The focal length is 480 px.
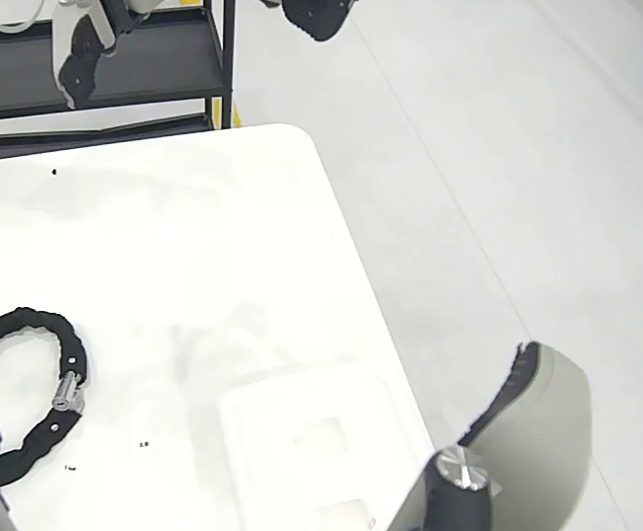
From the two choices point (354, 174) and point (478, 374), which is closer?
point (478, 374)

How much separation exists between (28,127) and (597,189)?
1.836 meters

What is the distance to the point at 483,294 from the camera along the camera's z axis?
4.513ft

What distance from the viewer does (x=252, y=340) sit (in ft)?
1.810

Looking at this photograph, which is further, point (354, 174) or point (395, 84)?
point (395, 84)

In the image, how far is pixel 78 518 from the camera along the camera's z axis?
404mm

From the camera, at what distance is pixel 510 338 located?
1.313m

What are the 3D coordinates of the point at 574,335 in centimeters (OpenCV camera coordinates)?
(66.6, 18.8, 135.7)

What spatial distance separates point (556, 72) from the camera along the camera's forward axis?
2.013 m

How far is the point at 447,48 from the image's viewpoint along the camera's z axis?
199.7cm

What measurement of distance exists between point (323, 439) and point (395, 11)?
6.688 feet

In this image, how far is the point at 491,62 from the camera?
198.9 centimetres

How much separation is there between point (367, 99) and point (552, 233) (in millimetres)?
747

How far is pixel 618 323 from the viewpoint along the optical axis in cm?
140.7

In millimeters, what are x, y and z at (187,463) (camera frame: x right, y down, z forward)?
(-139, 207, 459)

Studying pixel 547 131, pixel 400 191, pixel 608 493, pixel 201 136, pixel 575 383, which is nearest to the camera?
pixel 575 383

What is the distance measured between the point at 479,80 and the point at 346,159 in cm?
68.2

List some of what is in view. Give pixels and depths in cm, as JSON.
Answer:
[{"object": "black shelf cart", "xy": [2, 67], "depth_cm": 104.9}]
